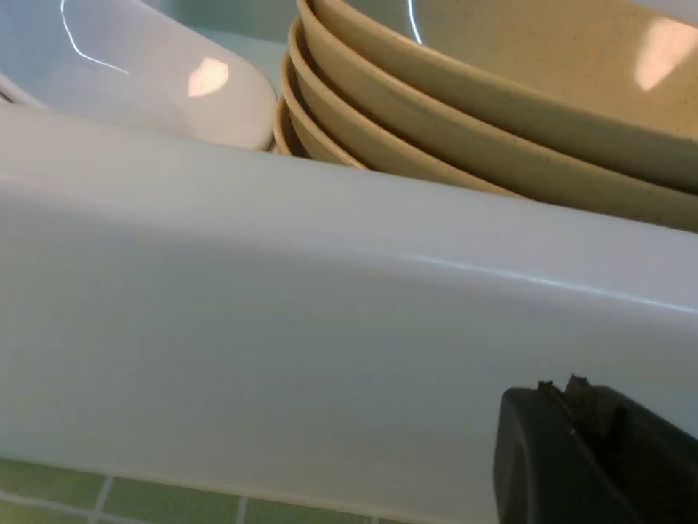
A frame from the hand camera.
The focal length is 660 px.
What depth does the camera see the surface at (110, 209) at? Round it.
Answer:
Approx. 5 inches
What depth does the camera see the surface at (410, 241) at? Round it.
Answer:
Approx. 5 inches
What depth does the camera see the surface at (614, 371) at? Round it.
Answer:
Approx. 6 inches
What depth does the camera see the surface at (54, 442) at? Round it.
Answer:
Approx. 8 inches
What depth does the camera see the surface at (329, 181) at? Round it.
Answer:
Approx. 6 inches
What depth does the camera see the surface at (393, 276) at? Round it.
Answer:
Approx. 5 inches
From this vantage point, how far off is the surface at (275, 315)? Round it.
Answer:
Approx. 6 inches
